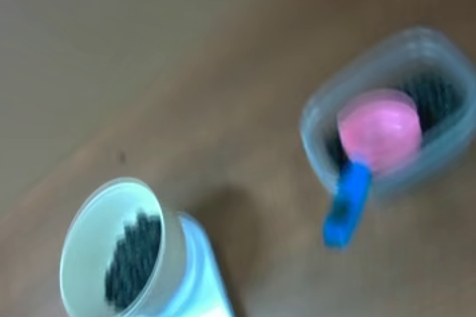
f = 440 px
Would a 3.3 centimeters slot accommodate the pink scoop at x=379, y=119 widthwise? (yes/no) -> No.
